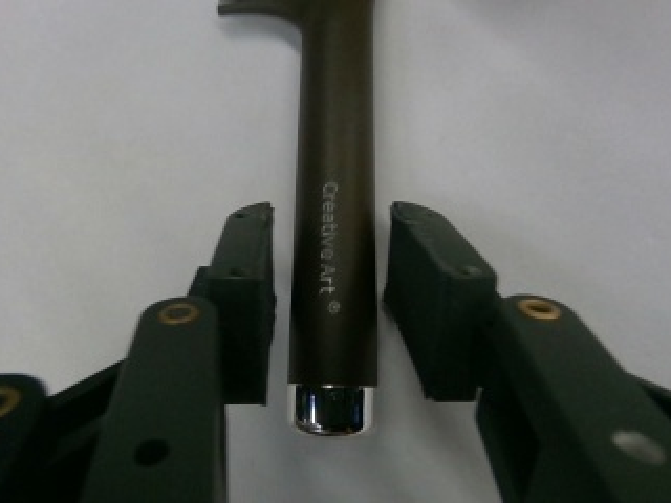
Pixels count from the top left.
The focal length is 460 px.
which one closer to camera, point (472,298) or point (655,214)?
point (472,298)

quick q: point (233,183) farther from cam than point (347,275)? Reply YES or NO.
YES

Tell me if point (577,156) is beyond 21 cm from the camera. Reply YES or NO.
NO

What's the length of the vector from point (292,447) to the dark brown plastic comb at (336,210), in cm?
about 5.8 cm

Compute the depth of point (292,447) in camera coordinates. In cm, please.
about 10.7 cm

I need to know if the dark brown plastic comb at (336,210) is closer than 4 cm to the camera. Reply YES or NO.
NO

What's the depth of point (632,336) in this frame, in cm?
about 10.4 cm

